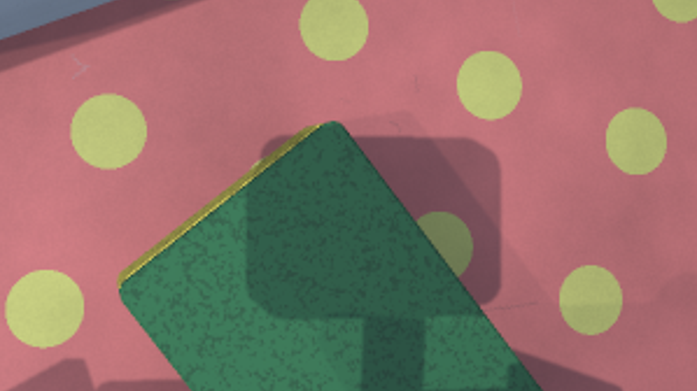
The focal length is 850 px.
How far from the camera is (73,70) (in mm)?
227

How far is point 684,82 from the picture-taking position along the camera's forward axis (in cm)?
28.2

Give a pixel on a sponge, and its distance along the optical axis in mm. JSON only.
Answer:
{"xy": [346, 352], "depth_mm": 223}

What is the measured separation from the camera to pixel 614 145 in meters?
0.275

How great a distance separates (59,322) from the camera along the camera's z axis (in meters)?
0.228

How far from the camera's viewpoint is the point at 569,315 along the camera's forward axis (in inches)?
10.70

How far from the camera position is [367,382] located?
0.224 m
